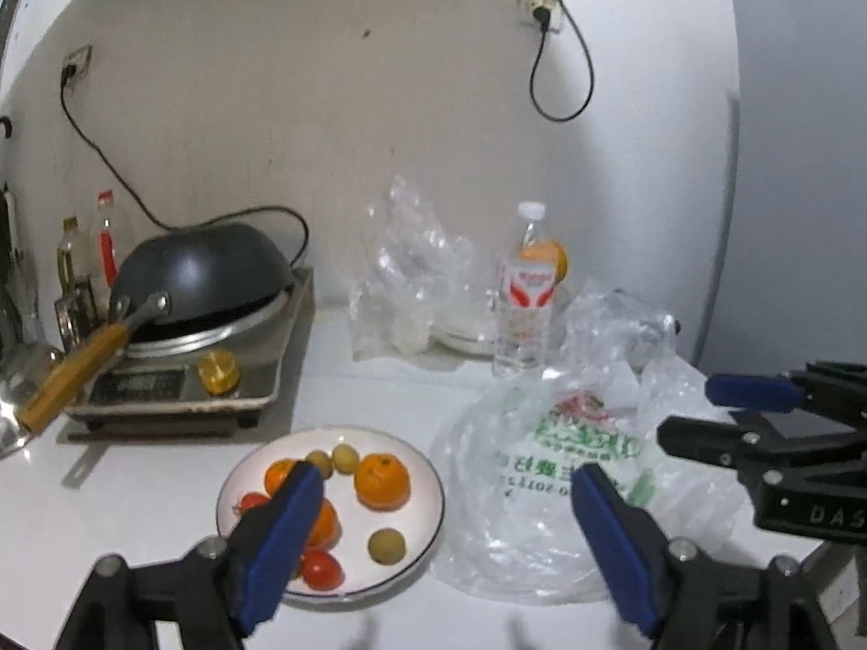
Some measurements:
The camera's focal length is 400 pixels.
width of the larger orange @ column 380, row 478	0.04 m
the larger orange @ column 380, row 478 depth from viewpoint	0.29 m
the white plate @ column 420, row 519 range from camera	0.29 m
